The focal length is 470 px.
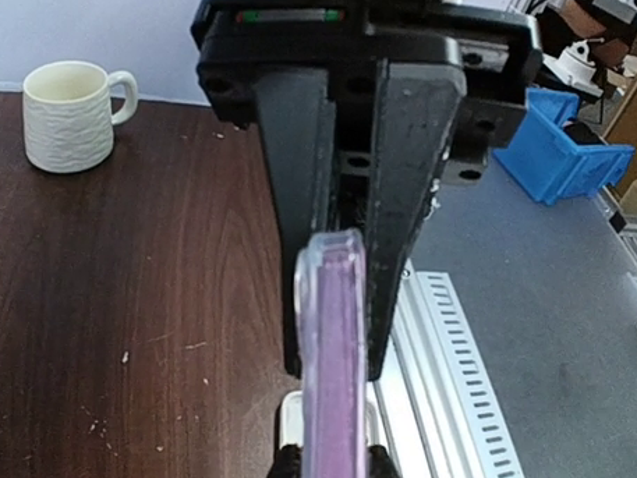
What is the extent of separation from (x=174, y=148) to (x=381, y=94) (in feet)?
1.456

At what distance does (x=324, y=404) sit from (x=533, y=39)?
0.108 metres

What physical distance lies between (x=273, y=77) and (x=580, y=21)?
124.1cm

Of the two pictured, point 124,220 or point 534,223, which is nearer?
point 124,220

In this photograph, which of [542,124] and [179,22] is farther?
[542,124]

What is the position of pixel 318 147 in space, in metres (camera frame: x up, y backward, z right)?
(0.022, -0.112, 0.000)

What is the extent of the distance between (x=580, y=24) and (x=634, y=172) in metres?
1.798

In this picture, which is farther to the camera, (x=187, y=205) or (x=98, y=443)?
(x=187, y=205)

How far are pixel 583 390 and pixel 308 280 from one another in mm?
450

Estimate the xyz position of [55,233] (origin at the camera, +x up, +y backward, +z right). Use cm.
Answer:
(0.4, -38.7, -24.3)

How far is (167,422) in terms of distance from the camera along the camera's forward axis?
305 millimetres

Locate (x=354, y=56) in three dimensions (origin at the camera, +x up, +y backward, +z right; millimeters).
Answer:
(46, -112, 9)

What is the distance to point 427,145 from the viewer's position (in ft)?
0.356

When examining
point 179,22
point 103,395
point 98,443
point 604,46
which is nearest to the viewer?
point 98,443

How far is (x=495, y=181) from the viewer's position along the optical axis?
644mm

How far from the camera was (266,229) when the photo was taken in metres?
0.462

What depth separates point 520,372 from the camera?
0.414 meters

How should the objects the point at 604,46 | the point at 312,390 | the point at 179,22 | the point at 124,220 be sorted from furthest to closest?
the point at 604,46, the point at 179,22, the point at 124,220, the point at 312,390

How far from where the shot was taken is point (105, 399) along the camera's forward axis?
0.302 m

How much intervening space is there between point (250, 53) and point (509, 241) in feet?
1.663

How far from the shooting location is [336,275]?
0.288ft

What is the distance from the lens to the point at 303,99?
0.369 feet

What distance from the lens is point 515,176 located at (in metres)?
0.660
